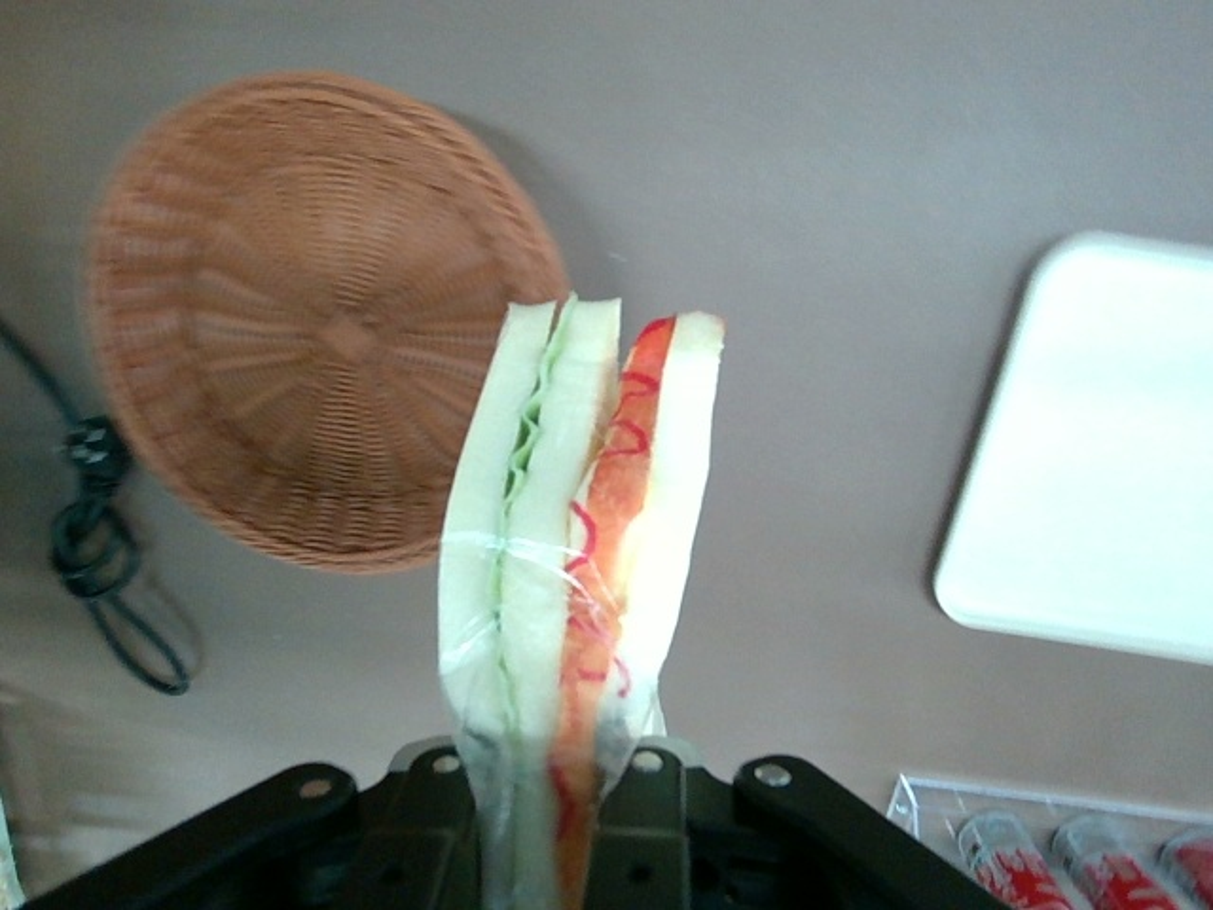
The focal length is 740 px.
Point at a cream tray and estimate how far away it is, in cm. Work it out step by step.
Position in the image: (1102, 455)
Edge pixels: (1068, 641), (1127, 237)
Apparent size = sqrt((1127 - 1068)**2 + (641 - 237)**2) = 408 px
Physical size ~ 27.7 cm
Depth = focal length * physical size / apparent size = 740 * 27.7 / 408 = 50.2 cm
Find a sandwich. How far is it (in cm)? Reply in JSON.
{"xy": [579, 569], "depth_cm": 13.3}
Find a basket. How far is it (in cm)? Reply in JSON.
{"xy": [313, 313], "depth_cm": 46.3}
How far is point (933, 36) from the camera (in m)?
0.41
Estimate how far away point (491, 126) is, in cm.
43.1
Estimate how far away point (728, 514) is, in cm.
50.8
